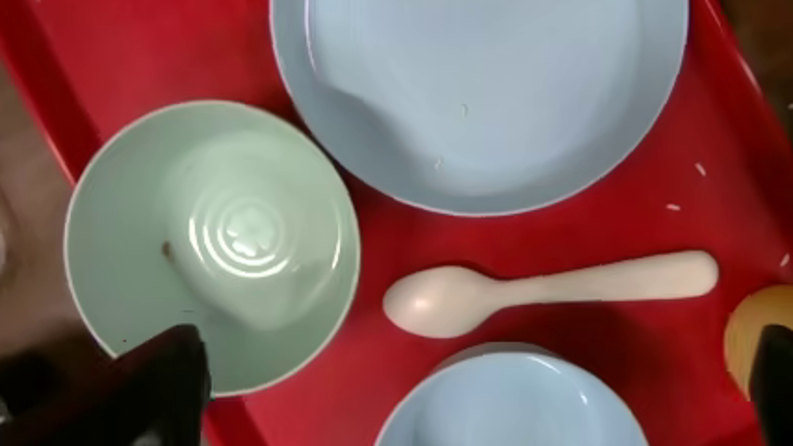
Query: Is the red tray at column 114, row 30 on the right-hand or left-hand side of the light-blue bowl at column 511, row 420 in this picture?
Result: left
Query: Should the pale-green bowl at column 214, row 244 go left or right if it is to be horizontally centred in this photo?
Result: right
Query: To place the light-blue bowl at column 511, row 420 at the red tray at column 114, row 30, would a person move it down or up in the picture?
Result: up
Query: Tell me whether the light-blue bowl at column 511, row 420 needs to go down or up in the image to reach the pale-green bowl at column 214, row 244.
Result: up
